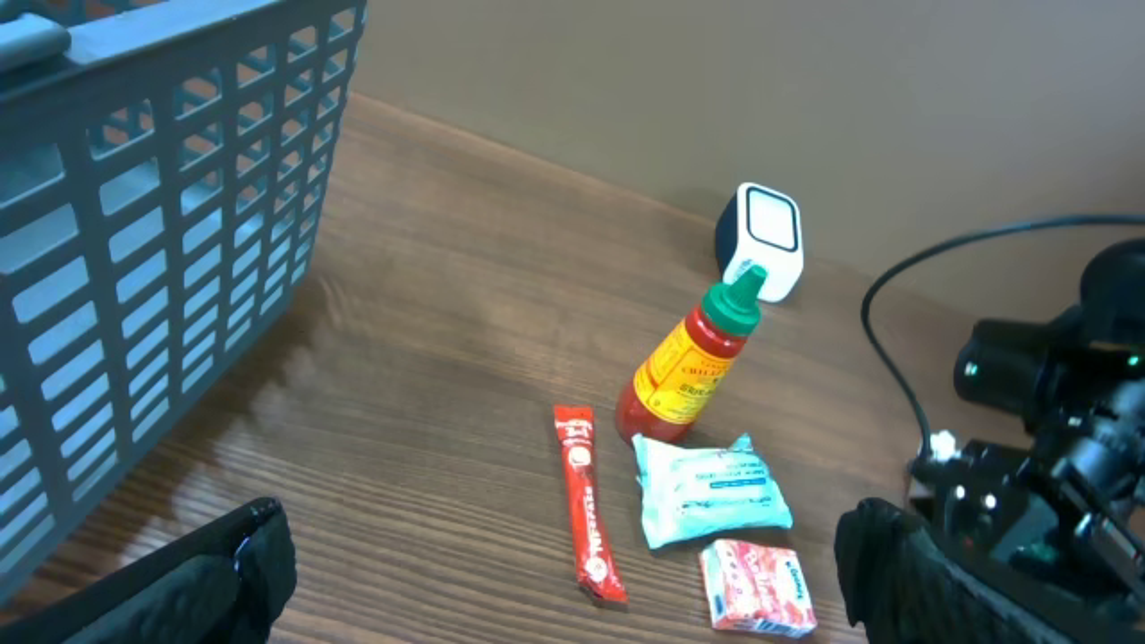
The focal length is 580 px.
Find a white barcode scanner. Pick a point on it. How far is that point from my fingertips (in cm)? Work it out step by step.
Where the fingertips would meet: at (567, 529), depth ≈ 9.5 cm
White barcode scanner: at (757, 229), depth ≈ 68.4 cm
Ahead = object depth - fingertip depth = 68.4 - 9.5 = 58.9 cm
Right of the fingertips ≈ 21.8 cm
Down from the fingertips ≈ -14.5 cm
Distance = √(ahead² + right² + down²) = √(58.9² + 21.8² + (-14.5)²) = 64.5 cm
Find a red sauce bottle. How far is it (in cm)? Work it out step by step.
Pixel: (666, 394)
Edges: (669, 335), (723, 376)
Size in the image = √((723 - 669)² + (376 - 335)²) = 68 px
Real size ≈ 5.0 cm
Distance = focal length × real size / size in the image = 580 × 5.0 / 68 = 42.6 cm
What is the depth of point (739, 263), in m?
0.676
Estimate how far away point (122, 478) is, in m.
0.333
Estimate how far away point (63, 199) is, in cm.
16.8
